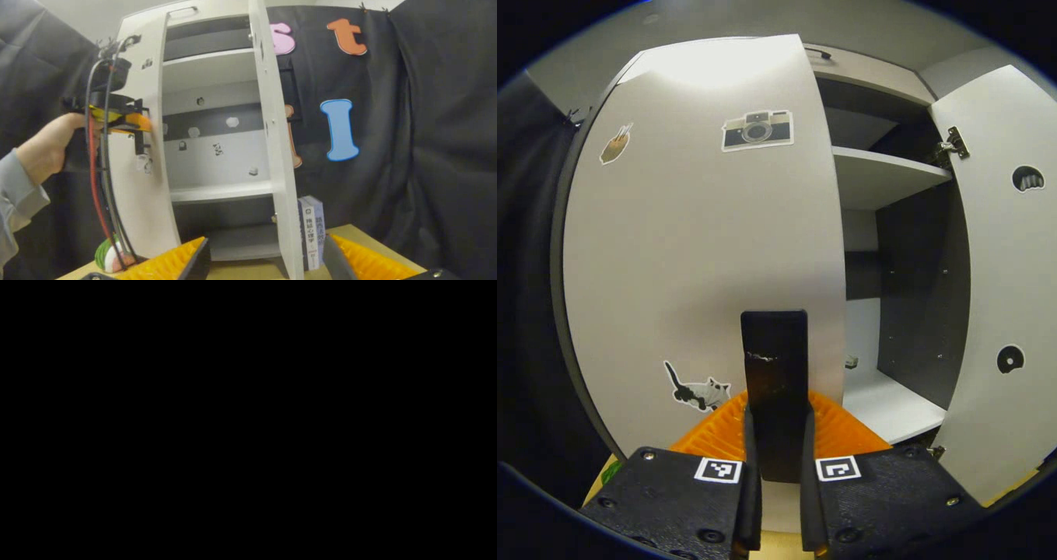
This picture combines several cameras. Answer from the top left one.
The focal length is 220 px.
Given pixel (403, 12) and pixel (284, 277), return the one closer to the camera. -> Pixel (284, 277).
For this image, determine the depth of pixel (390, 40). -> 87.1 centimetres.
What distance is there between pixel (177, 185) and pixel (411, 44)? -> 137.3 centimetres.
